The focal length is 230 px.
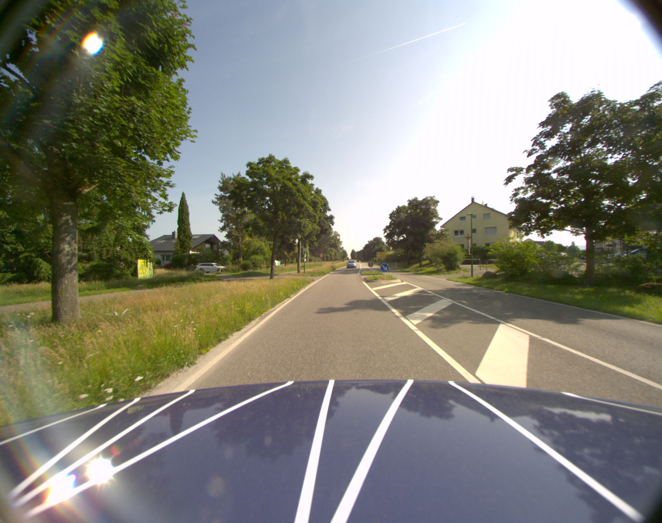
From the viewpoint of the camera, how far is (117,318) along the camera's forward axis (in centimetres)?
595

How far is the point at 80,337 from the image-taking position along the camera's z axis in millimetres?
4646

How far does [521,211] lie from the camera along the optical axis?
1068cm

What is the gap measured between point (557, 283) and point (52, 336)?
59.4 ft

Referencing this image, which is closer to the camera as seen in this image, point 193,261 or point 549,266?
point 549,266

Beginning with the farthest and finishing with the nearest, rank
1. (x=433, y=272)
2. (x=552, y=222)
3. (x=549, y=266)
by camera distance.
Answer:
1. (x=433, y=272)
2. (x=549, y=266)
3. (x=552, y=222)

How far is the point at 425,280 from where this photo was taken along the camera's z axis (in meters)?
17.4

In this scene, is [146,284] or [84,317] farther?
[146,284]

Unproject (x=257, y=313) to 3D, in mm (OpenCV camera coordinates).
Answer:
(-2172, 1450, 6776)

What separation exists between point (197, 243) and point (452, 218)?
50.4 m

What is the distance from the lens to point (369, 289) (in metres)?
12.8

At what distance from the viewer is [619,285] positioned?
33.1ft

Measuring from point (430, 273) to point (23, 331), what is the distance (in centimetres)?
2620

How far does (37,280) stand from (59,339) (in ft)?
46.6

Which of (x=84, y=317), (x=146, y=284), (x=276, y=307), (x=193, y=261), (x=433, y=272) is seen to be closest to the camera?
(x=84, y=317)

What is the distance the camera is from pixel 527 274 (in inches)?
538

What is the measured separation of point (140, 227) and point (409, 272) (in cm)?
2682

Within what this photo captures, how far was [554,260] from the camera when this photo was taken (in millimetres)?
12718

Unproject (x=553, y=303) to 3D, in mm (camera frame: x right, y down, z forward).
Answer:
(7851, 1410, 8254)

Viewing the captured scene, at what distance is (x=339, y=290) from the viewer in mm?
12495

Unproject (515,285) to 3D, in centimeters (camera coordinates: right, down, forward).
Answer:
(1003, 119, 1274)

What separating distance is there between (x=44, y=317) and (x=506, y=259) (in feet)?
62.1

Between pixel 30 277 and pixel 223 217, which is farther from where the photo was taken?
pixel 223 217
